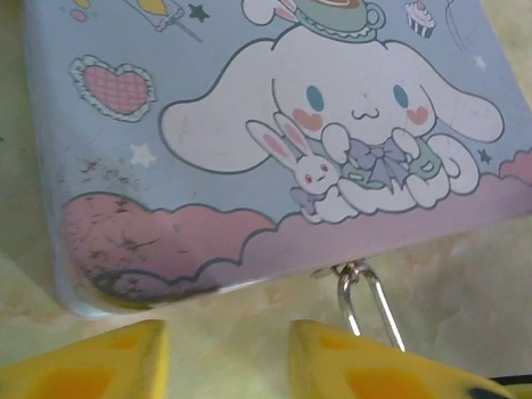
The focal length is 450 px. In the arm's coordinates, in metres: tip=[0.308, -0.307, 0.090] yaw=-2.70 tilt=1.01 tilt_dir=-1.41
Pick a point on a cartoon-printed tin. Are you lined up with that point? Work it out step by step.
Cartoon-printed tin: pixel (273, 86)
Going straight down, the gripper lands at: (223, 315)
Error right in the image ≈ 0.012 m
Error up in the image ≈ 0.062 m
Image right, in the arm's axes = (cos(yaw), sin(yaw)) = (cos(-2.70), sin(-2.70)) = (-0.904, -0.427)
Image up, in the arm's axes = (-sin(yaw), cos(yaw)) = (0.427, -0.904)
Move = error right × image right + error up × image up = 0.012 × (-0.904, -0.427) + 0.062 × (0.427, -0.904) = (0.016, -0.061) m
Target = tip + move = (0.308, -0.307) + (0.016, -0.061) = (0.324, -0.368) m
Distance to move = √(0.016² + (-0.061)²) = 0.063 m
Lined up (within 0.02 m)? 0.063 ≥ 0.02, so no
